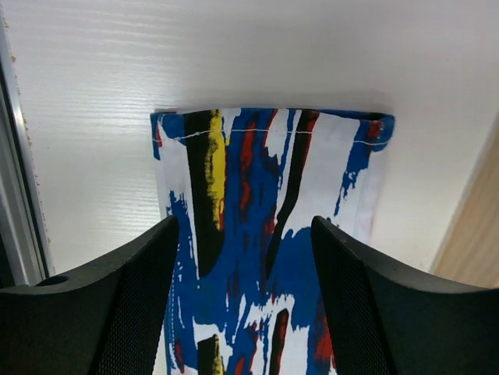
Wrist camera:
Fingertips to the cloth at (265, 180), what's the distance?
About 6.7 cm.
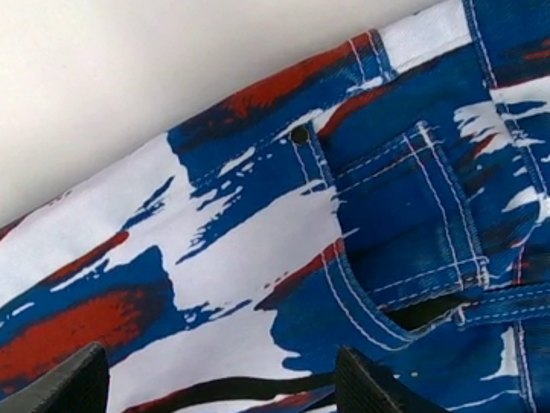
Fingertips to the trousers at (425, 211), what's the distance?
About 9.7 cm.
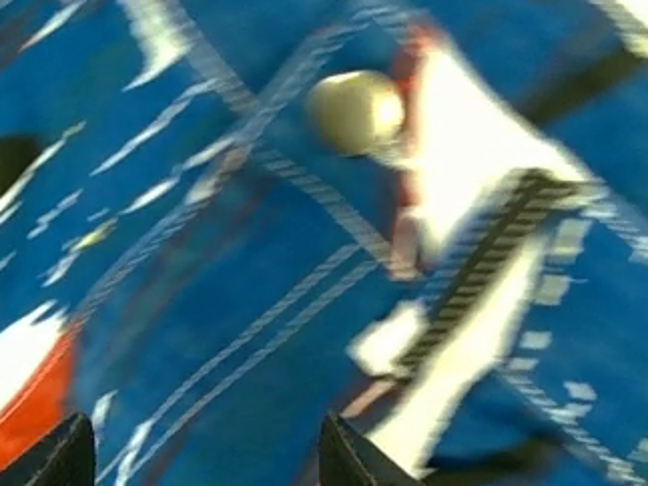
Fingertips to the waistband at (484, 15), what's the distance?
About 9.9 cm.
